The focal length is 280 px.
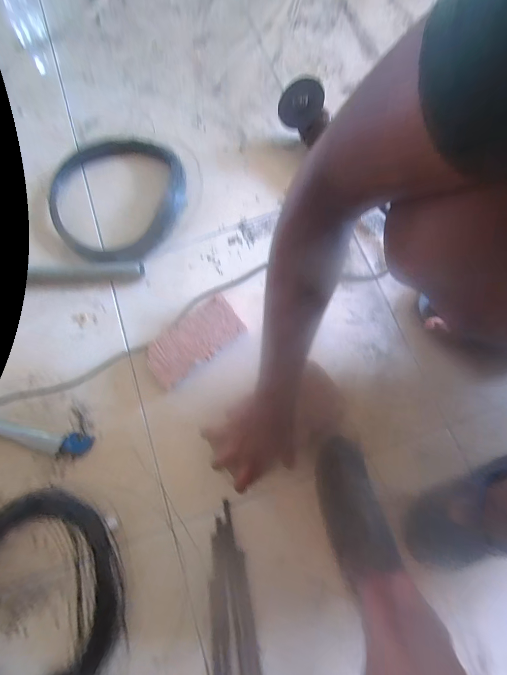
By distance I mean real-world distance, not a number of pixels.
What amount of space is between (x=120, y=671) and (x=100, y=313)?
56.8cm

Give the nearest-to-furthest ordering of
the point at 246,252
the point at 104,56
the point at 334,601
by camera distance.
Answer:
1. the point at 334,601
2. the point at 246,252
3. the point at 104,56

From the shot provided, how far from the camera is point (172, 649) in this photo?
1.416ft

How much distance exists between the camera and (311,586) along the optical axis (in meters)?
0.442

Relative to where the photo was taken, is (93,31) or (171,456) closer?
(171,456)

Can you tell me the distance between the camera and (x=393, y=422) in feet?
1.618

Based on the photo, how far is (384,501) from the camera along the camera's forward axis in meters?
0.448

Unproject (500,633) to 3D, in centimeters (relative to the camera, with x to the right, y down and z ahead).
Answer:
(38.0, 45.7, 43.7)

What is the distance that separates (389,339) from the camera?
1.747 ft

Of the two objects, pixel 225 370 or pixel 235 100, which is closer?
pixel 225 370

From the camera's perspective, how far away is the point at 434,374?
0.519m

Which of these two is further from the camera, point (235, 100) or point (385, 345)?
point (235, 100)

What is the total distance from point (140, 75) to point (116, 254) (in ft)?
1.439

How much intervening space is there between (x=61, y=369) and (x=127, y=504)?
27.1 centimetres

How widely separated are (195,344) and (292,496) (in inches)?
12.16

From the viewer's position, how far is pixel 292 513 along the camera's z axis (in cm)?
47.5

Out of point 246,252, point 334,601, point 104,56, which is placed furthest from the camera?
point 104,56

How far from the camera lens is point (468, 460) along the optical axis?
469 mm

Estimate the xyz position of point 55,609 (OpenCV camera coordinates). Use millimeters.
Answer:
(-309, 424, 442)

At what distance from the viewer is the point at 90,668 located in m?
0.419

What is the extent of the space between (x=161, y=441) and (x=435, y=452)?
0.470 m

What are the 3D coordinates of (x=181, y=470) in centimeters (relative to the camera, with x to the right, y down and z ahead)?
(-12.5, 23.1, 49.3)

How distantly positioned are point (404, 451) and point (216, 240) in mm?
522
